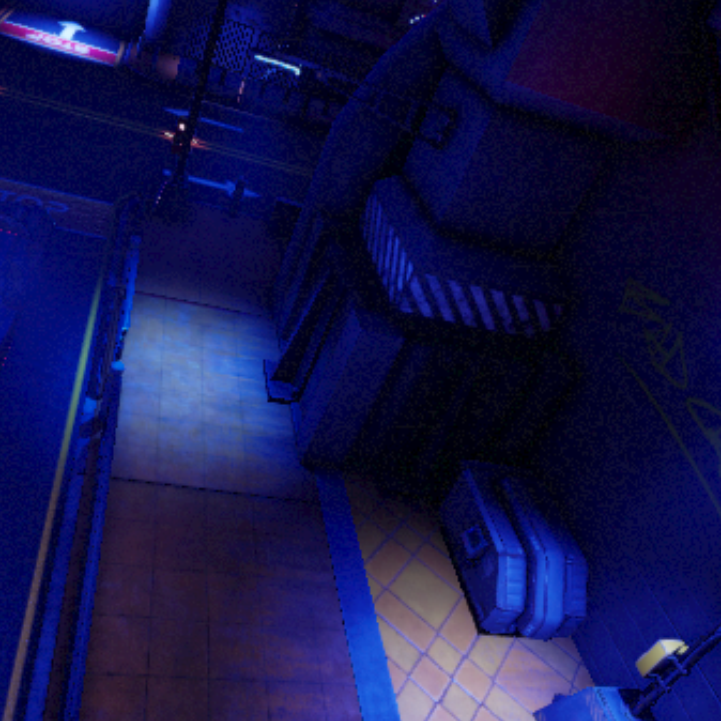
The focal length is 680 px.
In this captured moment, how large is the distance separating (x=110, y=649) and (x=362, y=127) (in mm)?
9117

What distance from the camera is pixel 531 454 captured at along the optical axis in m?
12.2

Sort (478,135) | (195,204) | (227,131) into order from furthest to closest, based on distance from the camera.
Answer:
(227,131) > (195,204) > (478,135)

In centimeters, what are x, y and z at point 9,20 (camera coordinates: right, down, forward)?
(-1387, -1345, 2490)

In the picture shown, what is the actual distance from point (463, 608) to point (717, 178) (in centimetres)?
693

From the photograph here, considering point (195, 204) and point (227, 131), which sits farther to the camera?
point (227, 131)

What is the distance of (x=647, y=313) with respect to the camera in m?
10.3

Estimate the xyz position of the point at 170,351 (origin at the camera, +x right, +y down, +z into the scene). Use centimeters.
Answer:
(-354, -19, 1236)

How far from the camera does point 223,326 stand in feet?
44.8

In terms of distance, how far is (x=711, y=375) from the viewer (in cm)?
919

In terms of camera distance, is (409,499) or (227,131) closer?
(409,499)

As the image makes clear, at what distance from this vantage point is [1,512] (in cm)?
877

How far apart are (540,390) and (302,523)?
4.34 m

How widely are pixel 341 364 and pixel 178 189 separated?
822 centimetres

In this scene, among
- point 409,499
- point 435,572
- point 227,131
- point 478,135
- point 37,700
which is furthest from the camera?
point 227,131

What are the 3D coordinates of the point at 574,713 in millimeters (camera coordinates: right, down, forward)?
(2537, 4234, 8950)

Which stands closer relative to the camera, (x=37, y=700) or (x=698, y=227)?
(x=37, y=700)

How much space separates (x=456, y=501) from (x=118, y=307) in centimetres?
717

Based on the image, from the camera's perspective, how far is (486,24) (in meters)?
8.77

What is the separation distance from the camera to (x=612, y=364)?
1079 cm

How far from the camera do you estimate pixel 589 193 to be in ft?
39.0

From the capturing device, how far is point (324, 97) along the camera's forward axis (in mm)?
26941

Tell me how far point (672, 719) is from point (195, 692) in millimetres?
5746
